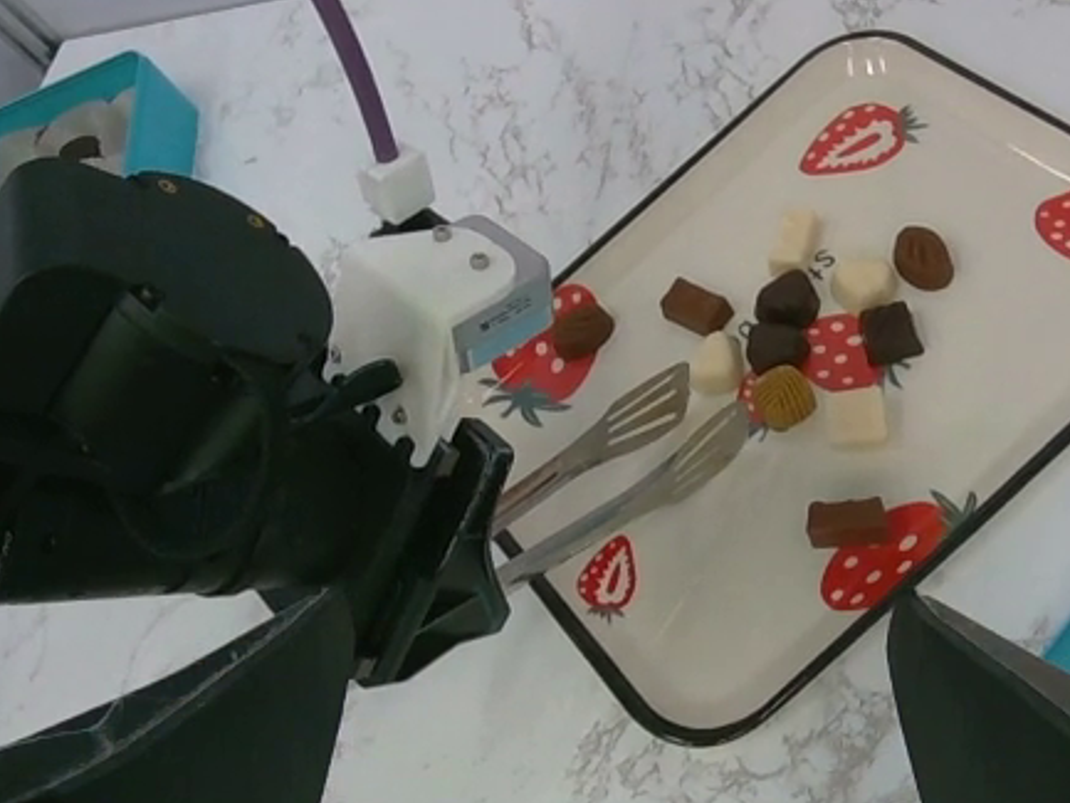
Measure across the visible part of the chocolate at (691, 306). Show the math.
Physical span ~ 3.5 cm
Opposite edges: (667, 294), (725, 323)
Span in pixels = sqrt((725 - 667)**2 + (323 - 294)**2) = 65 px
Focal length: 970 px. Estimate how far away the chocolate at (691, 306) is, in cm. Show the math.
Depth = focal length * physical span / span in pixels = 970 * 3.5 / 65 = 52.2 cm
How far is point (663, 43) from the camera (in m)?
0.620
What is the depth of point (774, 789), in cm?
41.8
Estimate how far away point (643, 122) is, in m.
0.598
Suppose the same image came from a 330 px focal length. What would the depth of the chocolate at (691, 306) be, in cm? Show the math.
Depth = focal length * physical span / span in pixels = 330 * 3.5 / 65 = 17.8 cm
